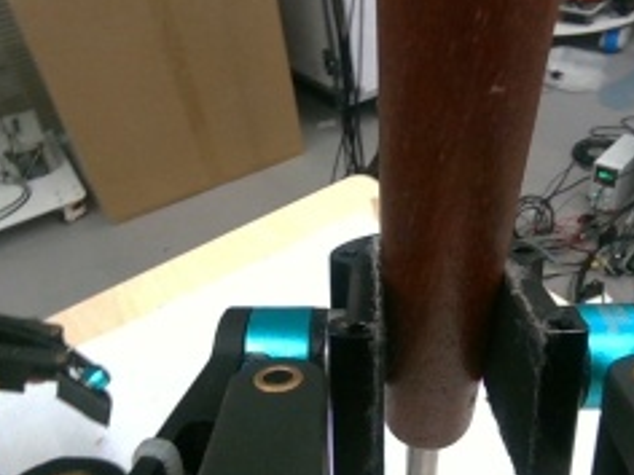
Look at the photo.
The estimated depth of the spot at <275, 181> from the camera is 2.11 metres.
Out of the spot at <178, 92> and the spot at <619, 218>, closest to the camera is the spot at <619, 218>.
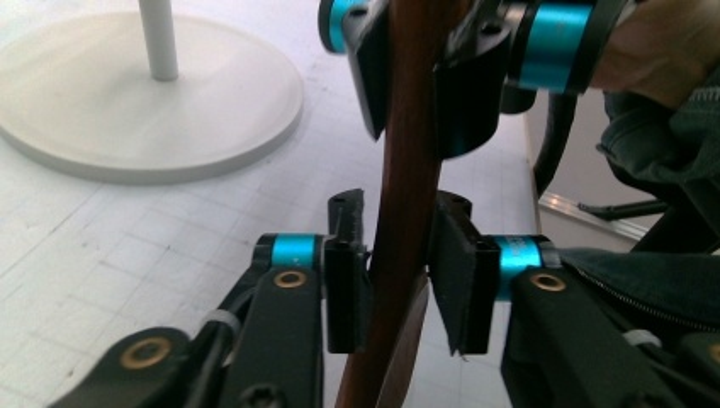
The estimated depth of the spot at <435, 150> from the camera is 0.09 metres.
Out of the spot at <481, 247> and the spot at <167, 60>, closest to the camera is the spot at <481, 247>.
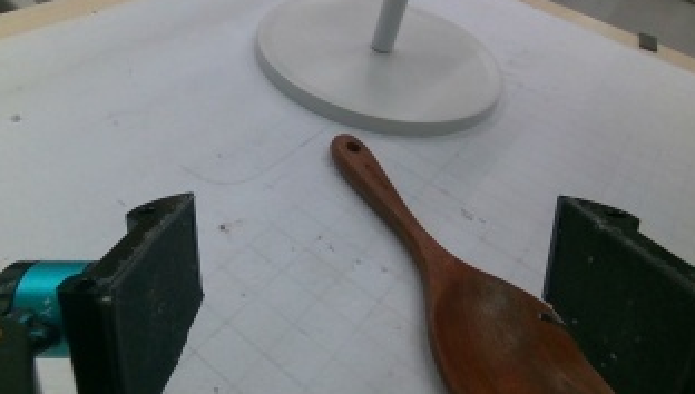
The estimated depth of the spot at <139, 79> from the camera is 0.34 metres.
Out of the spot at <165, 337> and the spot at <261, 232>, closest to the camera is the spot at <165, 337>.
